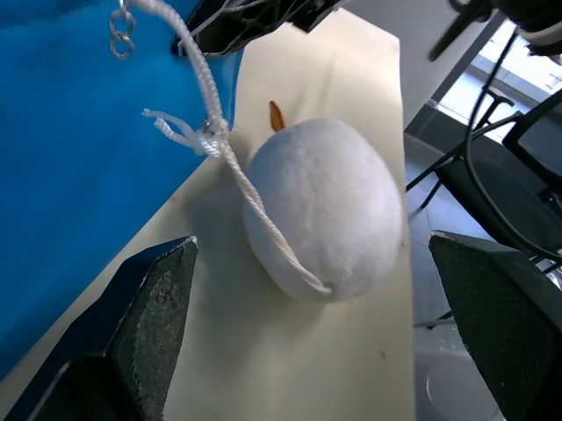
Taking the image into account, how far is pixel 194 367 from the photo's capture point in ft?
0.371

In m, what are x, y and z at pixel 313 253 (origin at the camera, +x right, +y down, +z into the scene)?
(0.011, 0.014, 0.115)

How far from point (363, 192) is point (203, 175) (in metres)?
0.086

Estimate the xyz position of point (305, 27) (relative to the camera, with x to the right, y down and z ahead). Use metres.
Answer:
(0.011, -0.085, 0.159)

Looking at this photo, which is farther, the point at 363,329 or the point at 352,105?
the point at 352,105

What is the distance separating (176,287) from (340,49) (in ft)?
1.245

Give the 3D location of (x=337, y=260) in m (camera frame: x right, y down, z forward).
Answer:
(0.019, 0.017, 0.114)

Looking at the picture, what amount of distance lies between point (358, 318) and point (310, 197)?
0.065 metres

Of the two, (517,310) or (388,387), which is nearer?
(517,310)

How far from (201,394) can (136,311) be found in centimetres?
6.2

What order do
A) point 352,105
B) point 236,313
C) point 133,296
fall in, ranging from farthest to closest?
1. point 352,105
2. point 236,313
3. point 133,296

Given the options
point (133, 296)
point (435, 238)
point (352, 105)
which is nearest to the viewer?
point (133, 296)

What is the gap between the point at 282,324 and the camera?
5.35 inches

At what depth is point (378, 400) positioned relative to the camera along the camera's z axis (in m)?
0.130

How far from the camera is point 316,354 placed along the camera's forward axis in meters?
0.133

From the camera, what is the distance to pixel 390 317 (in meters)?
0.159

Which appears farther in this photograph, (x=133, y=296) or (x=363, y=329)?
(x=363, y=329)

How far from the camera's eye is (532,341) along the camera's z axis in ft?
0.199

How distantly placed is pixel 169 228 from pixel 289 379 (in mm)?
77

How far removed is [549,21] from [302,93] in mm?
167

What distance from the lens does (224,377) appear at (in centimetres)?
11.5

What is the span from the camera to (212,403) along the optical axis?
10.8 cm

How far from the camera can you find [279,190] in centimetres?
12.4
